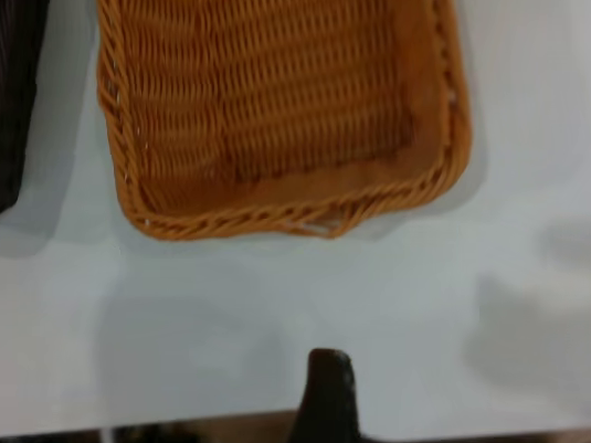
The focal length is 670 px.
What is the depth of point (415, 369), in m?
0.416
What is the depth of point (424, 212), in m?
0.417
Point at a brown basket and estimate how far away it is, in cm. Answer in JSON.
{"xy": [275, 86], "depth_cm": 44.9}
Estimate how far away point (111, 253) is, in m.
0.494
